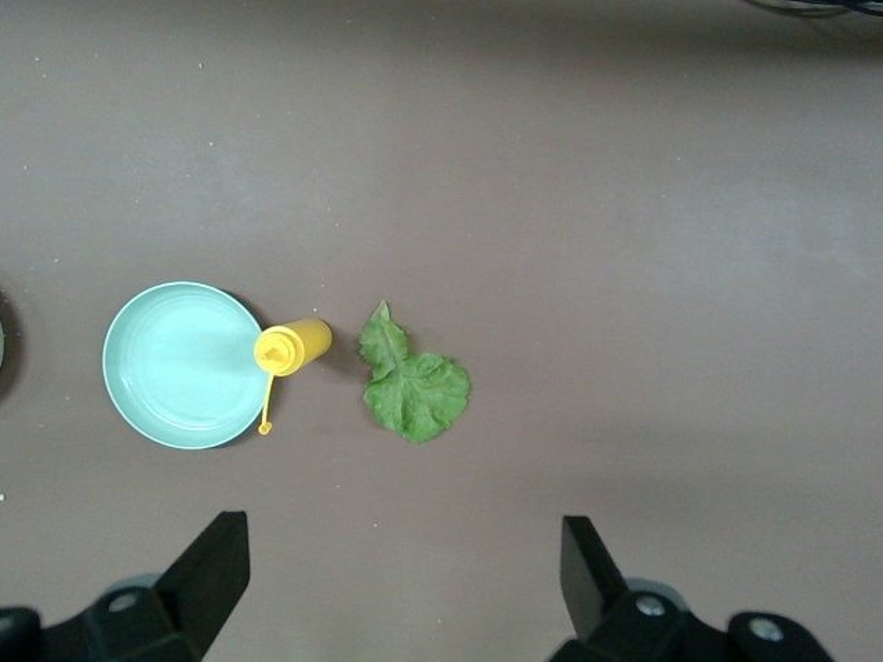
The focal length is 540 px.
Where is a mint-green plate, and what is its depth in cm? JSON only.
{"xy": [185, 379], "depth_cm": 64.2}
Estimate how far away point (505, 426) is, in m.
0.651
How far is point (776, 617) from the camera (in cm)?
9.8
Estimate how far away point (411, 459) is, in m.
0.657
